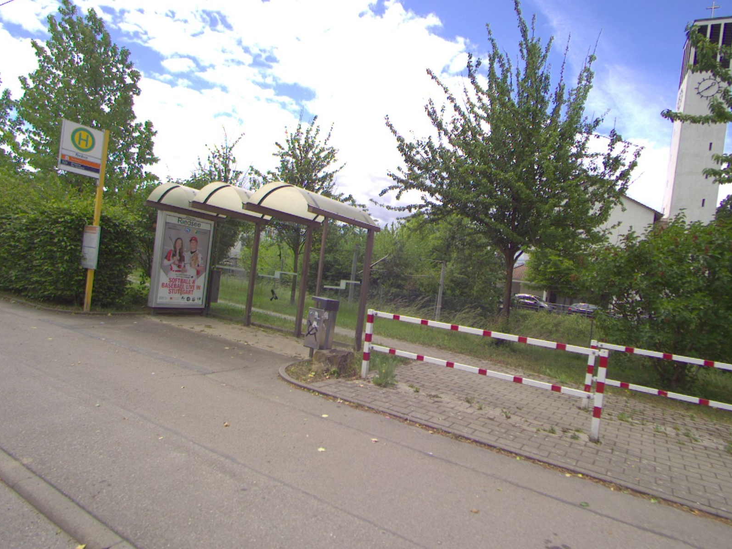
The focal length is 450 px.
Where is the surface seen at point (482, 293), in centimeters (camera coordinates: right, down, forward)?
(929, 144, 3560)

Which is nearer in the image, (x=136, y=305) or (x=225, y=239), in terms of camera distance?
(x=136, y=305)

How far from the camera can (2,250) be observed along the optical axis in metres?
10.2

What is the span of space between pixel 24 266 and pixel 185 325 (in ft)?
12.6

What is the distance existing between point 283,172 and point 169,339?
12.2 m

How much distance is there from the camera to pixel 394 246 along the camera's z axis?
142ft

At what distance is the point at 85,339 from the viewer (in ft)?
22.5

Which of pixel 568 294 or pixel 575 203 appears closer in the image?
pixel 575 203

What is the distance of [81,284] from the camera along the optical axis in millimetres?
9472

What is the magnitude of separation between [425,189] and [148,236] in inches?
263

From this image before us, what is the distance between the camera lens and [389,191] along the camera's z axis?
13.4 m

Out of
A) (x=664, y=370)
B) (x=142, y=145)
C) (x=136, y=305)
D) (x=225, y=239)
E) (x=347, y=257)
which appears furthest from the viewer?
(x=347, y=257)

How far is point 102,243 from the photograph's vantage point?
31.4 ft

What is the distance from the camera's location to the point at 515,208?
1051 centimetres

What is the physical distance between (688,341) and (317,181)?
43.6 ft

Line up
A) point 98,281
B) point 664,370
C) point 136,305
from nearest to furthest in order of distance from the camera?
point 664,370, point 98,281, point 136,305

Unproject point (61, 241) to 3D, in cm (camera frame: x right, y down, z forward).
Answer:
(-608, -63, 927)

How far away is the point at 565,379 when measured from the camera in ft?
25.8

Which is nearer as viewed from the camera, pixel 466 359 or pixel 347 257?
pixel 466 359

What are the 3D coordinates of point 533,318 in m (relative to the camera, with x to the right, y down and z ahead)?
(13.25, 3.35, 35.15)

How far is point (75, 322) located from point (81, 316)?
781 mm

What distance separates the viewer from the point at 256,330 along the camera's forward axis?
9.52 meters

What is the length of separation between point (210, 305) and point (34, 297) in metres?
3.58
